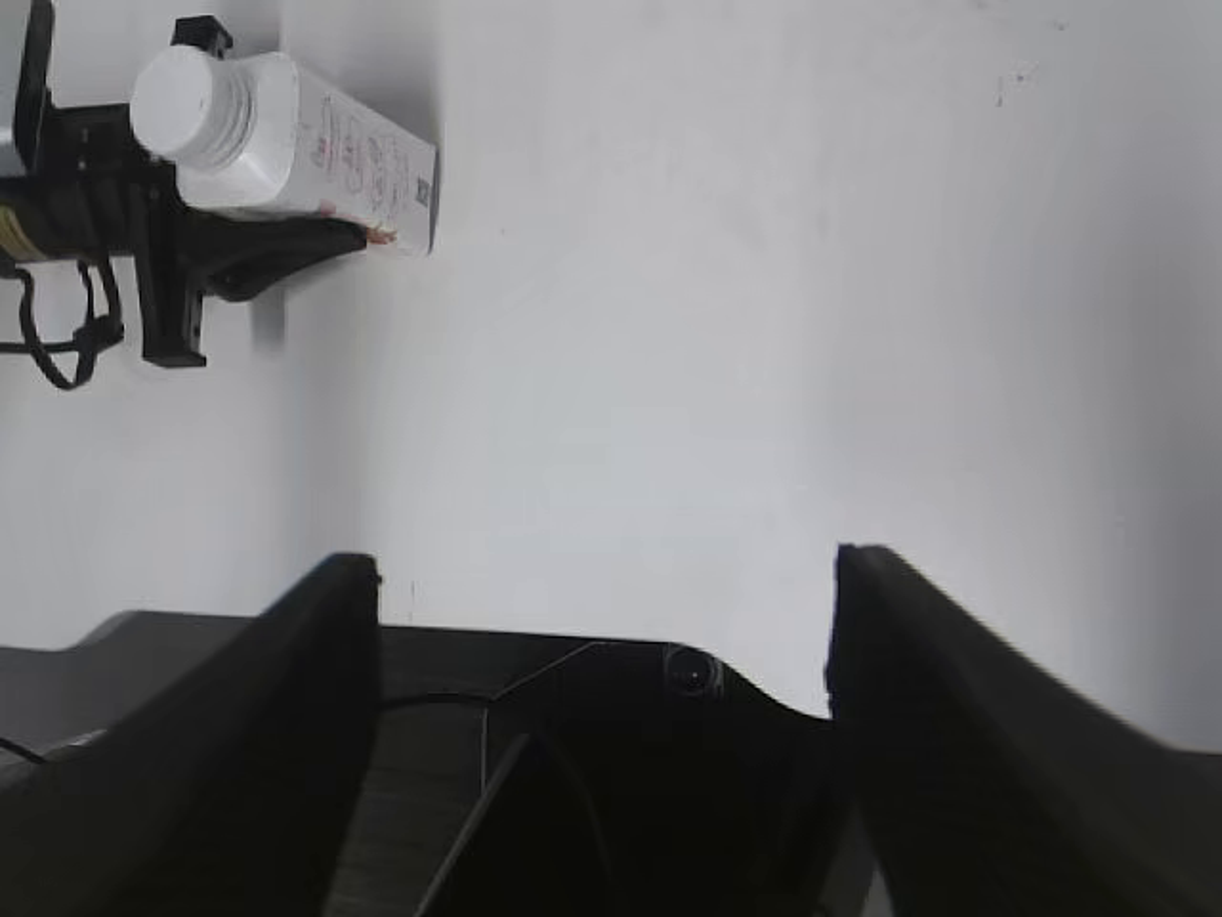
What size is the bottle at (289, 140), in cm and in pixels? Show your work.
Real size ≈ 12.7 cm
Edges: (130, 110), (436, 169)
Size in the image = √((436 − 130)² + (169 − 110)²) = 312 px
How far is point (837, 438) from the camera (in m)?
0.35
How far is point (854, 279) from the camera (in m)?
0.35
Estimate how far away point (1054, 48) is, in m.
0.33
